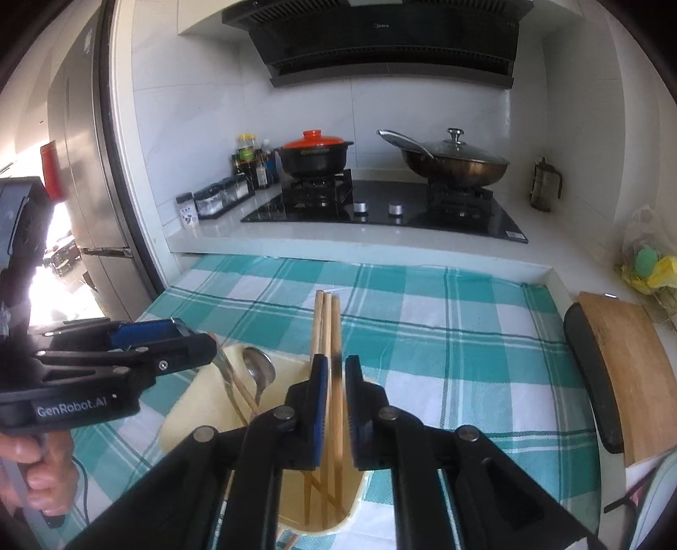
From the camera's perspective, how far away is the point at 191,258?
71.9 cm

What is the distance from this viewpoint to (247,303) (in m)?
0.480

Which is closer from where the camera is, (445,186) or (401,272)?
(401,272)

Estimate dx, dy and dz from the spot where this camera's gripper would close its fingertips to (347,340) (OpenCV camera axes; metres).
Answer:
(0.018, 0.035, 0.258)

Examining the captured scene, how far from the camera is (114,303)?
3.528 ft

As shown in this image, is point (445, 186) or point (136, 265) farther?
point (136, 265)

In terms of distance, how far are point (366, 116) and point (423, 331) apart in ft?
2.819

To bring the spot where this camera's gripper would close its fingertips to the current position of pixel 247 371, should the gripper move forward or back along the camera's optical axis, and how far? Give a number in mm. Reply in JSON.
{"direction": "forward", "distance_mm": 96}

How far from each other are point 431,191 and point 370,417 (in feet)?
2.297

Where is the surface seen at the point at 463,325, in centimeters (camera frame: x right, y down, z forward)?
(21.3, 5.3, 38.8)

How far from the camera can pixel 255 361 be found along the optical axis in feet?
0.725

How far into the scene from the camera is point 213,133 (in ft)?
2.553

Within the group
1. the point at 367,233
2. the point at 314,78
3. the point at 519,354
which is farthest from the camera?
the point at 314,78

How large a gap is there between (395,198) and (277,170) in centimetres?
58.1

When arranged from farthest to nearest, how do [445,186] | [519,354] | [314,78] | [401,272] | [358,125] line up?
1. [358,125]
2. [314,78]
3. [445,186]
4. [401,272]
5. [519,354]

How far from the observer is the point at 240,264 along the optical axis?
0.600 meters

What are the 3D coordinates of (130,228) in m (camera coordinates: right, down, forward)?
(-0.632, -0.200, 0.603)

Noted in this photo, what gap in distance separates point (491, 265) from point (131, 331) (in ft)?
1.835

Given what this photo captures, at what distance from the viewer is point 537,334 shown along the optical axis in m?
0.345

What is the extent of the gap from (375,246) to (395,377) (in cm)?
27.8

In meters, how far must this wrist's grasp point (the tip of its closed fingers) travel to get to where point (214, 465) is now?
0.083

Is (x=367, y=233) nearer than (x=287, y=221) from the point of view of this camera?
Yes

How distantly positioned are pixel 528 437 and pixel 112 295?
5.384 feet

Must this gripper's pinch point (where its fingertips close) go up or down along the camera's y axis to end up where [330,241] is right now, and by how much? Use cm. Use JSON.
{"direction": "up", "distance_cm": 14.4}

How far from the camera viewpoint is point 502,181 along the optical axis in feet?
2.604

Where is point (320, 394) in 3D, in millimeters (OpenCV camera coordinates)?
(-5, 37, 89)

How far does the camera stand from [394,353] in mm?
360
